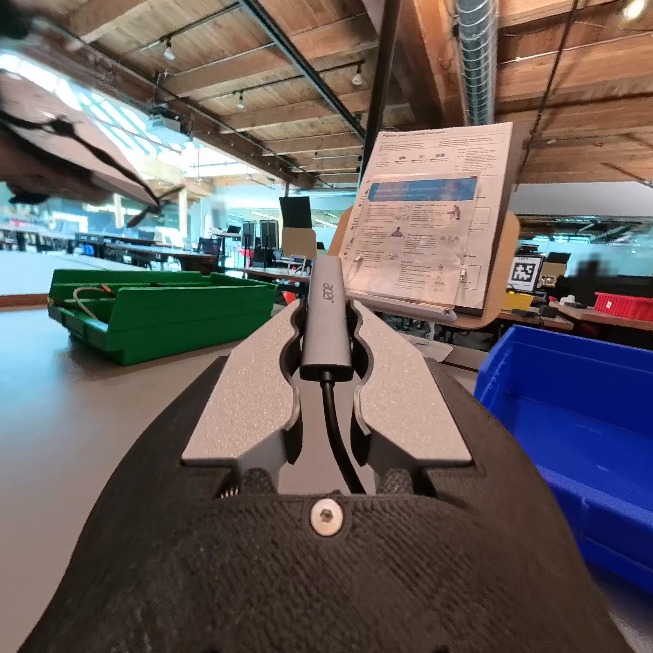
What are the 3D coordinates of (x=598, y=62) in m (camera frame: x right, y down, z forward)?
(2.949, -2.864, 2.968)

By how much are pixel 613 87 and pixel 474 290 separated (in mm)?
5498

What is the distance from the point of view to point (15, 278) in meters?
0.72

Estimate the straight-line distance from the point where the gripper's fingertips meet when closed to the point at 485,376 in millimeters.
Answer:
138

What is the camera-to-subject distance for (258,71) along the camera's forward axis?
145.17 inches

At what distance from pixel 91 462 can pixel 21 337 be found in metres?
0.36

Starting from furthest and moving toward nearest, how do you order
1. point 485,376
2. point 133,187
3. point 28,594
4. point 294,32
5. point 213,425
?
point 294,32
point 133,187
point 485,376
point 28,594
point 213,425

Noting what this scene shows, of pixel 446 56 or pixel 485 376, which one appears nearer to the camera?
pixel 485 376

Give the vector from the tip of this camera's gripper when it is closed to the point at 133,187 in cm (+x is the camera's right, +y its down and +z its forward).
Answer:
(-22.3, -14.6, 16.4)

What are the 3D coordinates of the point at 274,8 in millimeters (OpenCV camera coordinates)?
(-564, -3461, 2980)

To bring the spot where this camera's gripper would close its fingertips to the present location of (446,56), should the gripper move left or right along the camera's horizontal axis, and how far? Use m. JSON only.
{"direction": "right", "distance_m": 1.140}

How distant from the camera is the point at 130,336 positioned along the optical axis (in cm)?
34.7

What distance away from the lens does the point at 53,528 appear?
0.15 meters

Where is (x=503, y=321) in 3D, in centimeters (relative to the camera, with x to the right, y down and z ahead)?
(101.4, -2.6, 156.9)

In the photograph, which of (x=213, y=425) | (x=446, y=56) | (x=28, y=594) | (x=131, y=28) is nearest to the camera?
(x=213, y=425)

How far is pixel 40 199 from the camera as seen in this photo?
12.22 inches

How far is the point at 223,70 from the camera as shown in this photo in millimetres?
3956

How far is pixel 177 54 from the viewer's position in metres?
3.96

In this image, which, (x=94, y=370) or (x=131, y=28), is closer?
(x=94, y=370)

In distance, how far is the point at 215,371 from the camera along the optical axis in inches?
3.43

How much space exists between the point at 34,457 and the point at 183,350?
0.23 metres

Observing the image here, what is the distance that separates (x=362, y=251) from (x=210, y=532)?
559mm

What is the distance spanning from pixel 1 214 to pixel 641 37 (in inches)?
340.87

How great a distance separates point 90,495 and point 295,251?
7.203 feet

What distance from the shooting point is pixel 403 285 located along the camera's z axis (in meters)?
0.51

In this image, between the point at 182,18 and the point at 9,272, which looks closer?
the point at 9,272

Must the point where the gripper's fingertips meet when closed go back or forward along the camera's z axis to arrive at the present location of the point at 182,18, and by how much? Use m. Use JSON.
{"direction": "forward", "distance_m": 3.124}
